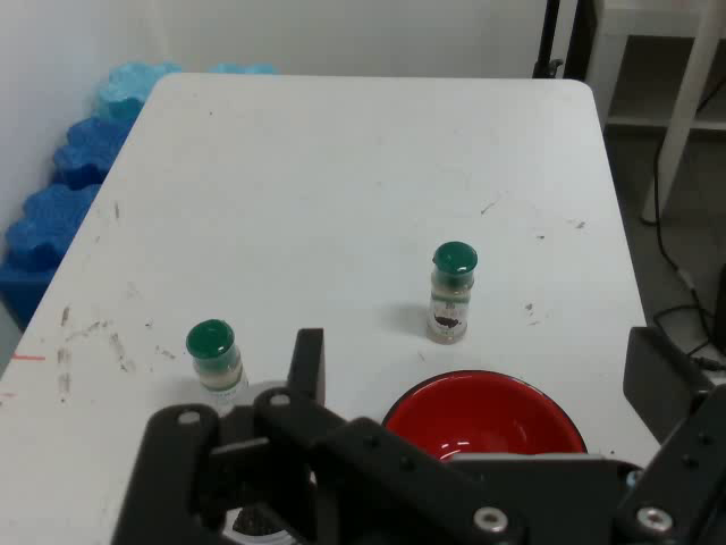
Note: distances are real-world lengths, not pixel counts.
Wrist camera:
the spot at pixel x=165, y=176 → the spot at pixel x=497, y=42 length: 29.1 inches
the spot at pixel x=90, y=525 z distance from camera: 20.9 inches
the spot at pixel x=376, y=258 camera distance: 28.0 inches
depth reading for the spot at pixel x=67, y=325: 26.1 inches
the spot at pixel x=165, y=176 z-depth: 31.8 inches
